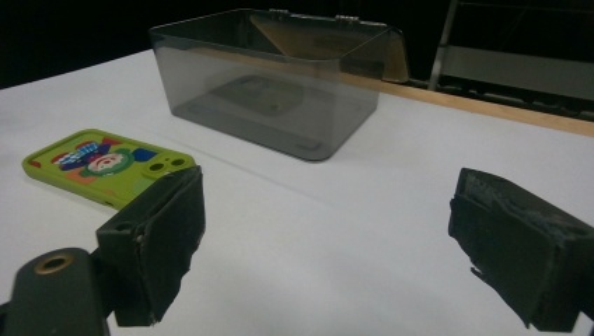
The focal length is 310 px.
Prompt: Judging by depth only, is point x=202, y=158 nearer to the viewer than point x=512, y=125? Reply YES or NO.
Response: YES

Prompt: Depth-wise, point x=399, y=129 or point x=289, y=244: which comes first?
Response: point x=289, y=244

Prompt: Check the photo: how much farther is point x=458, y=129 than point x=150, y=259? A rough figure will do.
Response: 11 inches

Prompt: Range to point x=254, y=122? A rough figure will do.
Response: 12 inches

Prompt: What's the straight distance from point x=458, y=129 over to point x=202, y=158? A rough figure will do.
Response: 11 inches

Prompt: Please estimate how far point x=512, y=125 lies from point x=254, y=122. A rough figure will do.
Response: 12 inches

